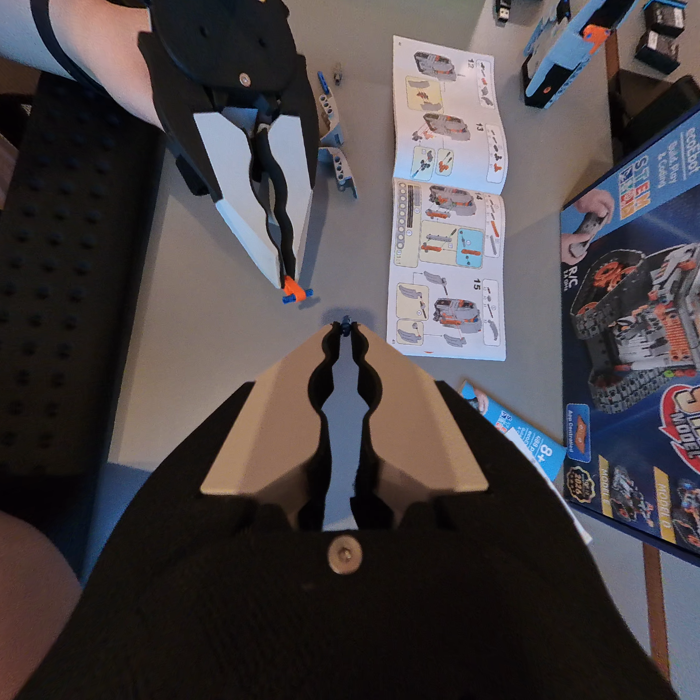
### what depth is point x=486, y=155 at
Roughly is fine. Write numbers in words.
thirty-one centimetres

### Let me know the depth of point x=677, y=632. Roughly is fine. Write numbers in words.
twenty-nine centimetres

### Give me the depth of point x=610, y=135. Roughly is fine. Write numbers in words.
thirty-seven centimetres

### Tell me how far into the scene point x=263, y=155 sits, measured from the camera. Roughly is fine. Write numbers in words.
eighteen centimetres

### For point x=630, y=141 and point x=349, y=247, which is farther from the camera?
point x=630, y=141

